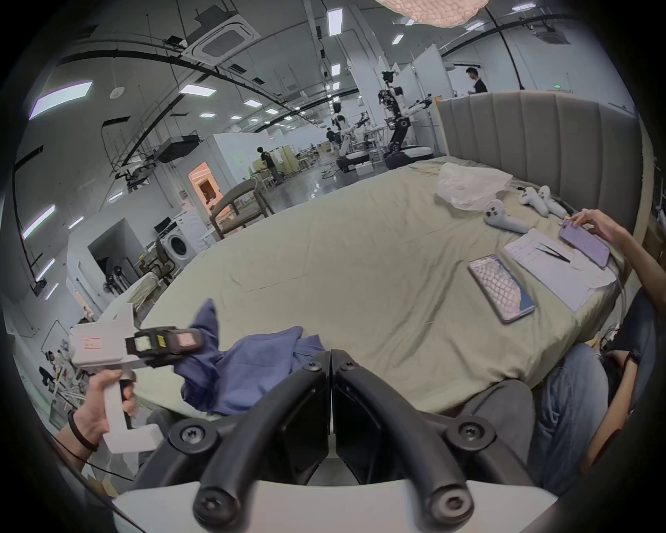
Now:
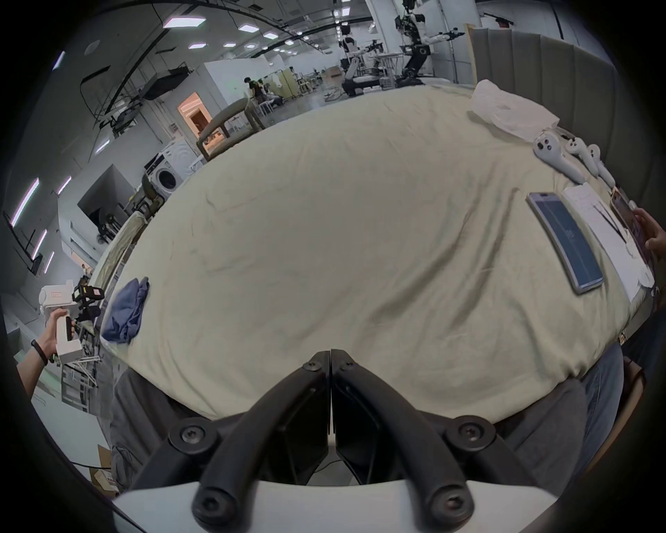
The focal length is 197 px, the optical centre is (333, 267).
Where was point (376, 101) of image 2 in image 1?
[364, 191]
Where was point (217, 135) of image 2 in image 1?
[227, 209]
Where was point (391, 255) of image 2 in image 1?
[370, 322]
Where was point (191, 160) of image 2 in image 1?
[203, 231]
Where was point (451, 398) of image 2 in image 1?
[409, 397]
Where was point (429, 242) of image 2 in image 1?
[393, 311]
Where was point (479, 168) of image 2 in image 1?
[433, 251]
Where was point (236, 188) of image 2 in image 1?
[258, 272]
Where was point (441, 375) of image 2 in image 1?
[401, 384]
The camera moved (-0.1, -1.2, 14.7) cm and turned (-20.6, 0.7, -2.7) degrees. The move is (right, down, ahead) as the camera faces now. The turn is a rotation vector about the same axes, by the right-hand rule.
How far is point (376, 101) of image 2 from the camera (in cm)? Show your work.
In image 1: (364, 191)
Lens distortion: too large to triangulate
Estimated depth ≈ 57.2 cm
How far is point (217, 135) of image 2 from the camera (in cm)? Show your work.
In image 1: (227, 209)
Lens distortion: too large to triangulate
Estimated depth ≈ 529.5 cm
